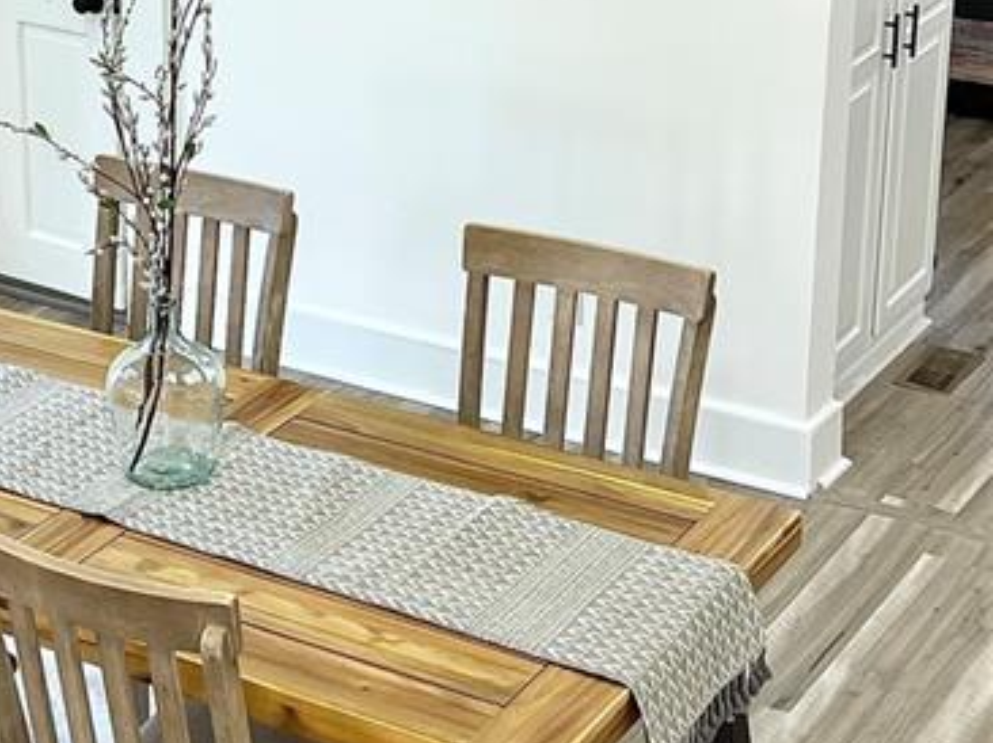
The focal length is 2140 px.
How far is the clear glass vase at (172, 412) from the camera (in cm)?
306.4
